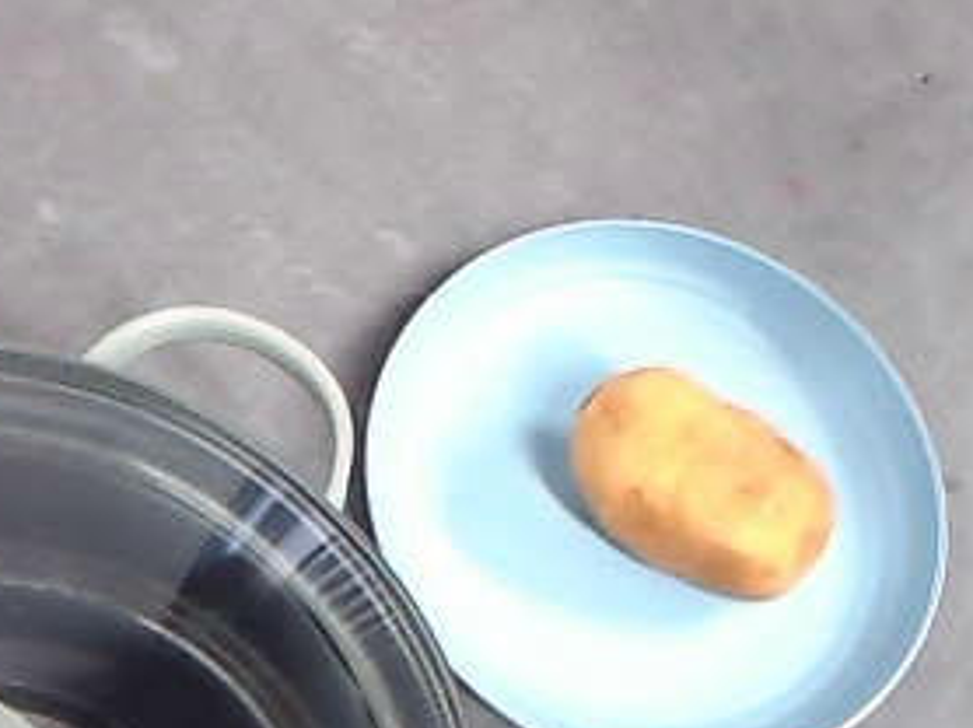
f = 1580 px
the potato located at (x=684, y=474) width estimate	5.8 cm
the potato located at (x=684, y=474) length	9.1 cm
